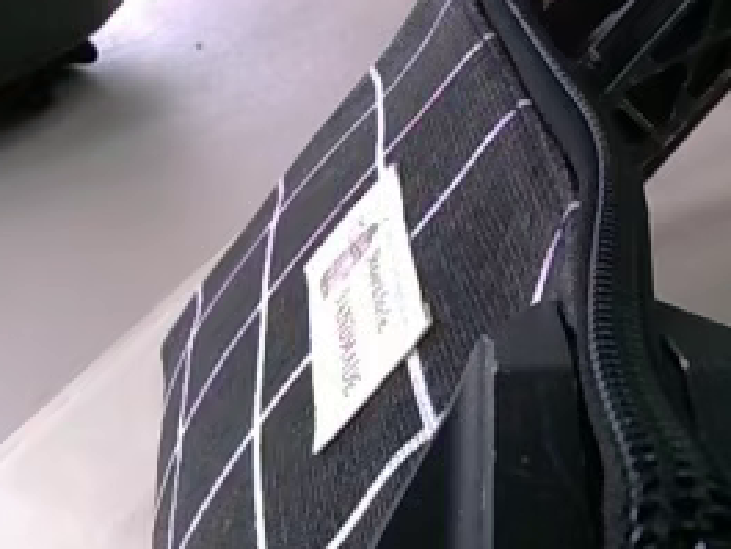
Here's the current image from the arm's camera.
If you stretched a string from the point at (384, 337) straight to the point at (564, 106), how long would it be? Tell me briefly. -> 4.0 centimetres
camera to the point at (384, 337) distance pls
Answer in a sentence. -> It's about 15.1 centimetres away.
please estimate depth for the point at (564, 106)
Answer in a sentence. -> I'd estimate 14.0 centimetres.
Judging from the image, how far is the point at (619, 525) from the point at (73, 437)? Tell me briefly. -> Roughly 22.6 centimetres in a straight line.
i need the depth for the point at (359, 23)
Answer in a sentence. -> The point at (359, 23) sits about 45.9 centimetres away.
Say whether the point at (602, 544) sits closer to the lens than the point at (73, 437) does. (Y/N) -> Y
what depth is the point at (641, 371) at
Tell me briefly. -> Estimated at 7.4 centimetres.
